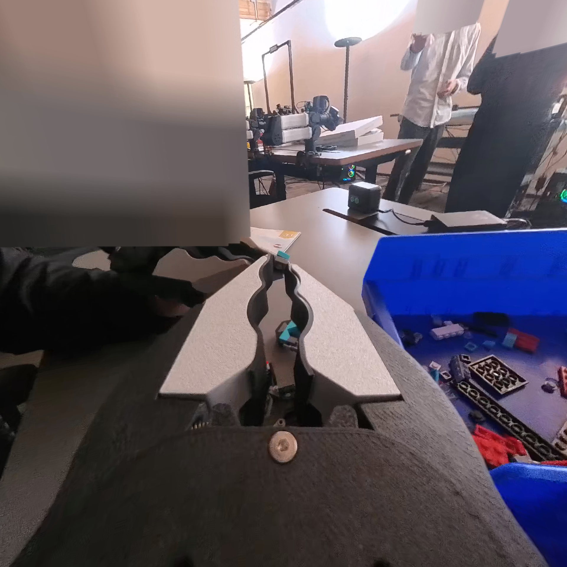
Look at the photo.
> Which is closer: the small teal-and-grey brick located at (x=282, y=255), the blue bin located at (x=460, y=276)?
the small teal-and-grey brick
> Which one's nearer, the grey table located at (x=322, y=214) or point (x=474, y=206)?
the grey table located at (x=322, y=214)
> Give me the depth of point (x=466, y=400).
approx. 20.6 cm
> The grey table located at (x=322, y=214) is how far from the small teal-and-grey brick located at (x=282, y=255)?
approx. 48.8 cm
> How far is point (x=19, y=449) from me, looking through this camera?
approx. 20.9 cm
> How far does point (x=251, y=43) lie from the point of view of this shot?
approx. 497.5 cm
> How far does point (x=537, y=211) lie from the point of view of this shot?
approx. 204.2 cm
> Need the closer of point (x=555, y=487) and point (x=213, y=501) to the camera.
point (x=213, y=501)
